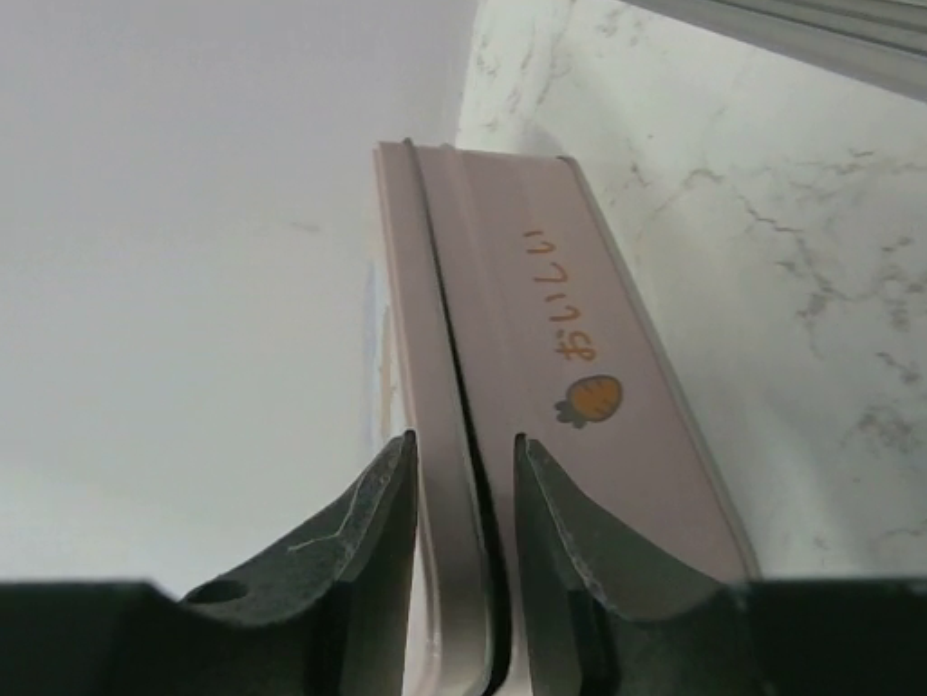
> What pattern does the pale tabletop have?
It has a marble-like pattern of grey veins on white.
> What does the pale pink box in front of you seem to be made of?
It seems to be made of smooth plastic.
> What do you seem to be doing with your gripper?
Gripping the edge of a pink box
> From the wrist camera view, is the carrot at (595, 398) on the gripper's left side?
nope
